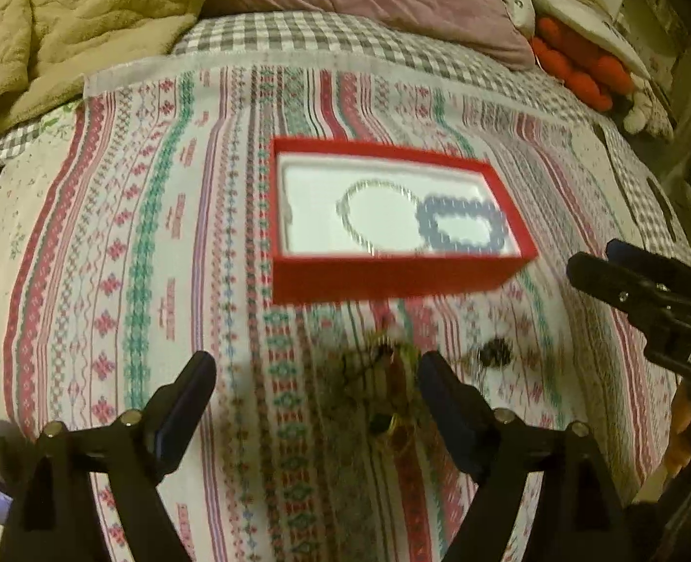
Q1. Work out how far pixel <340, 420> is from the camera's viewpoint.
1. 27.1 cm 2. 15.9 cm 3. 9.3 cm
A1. 2

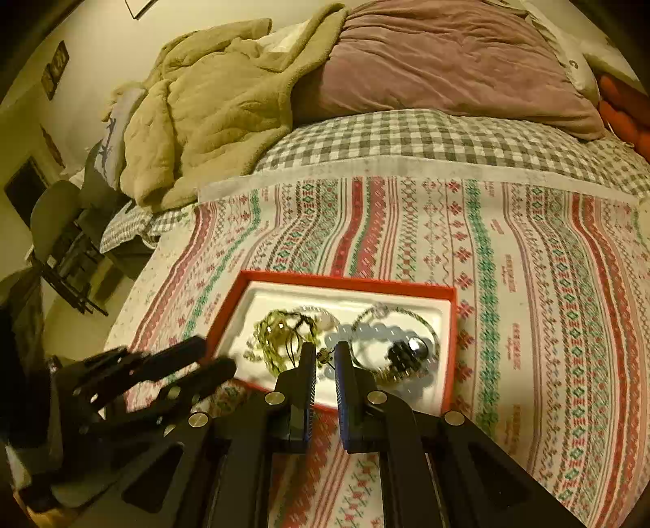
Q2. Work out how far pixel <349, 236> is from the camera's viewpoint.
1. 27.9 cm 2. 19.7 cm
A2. 1

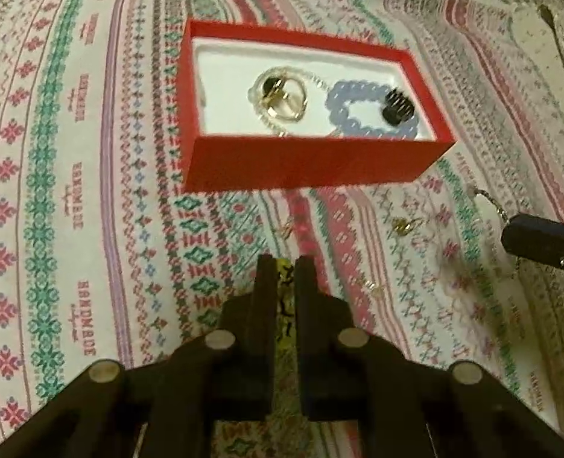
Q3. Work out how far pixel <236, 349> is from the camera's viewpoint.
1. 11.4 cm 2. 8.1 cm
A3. 2

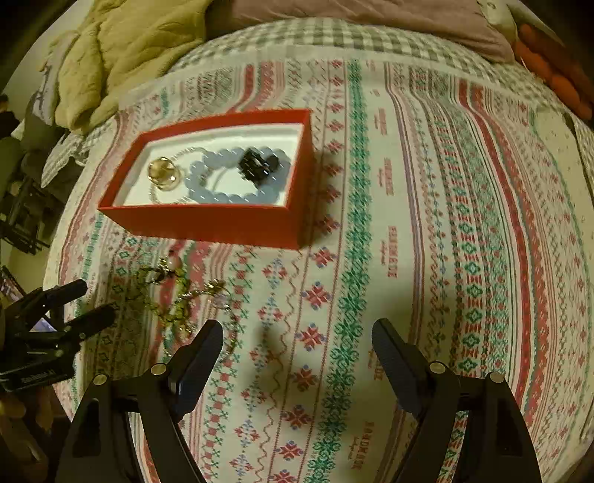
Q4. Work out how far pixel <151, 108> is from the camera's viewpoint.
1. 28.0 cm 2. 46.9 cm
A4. 1

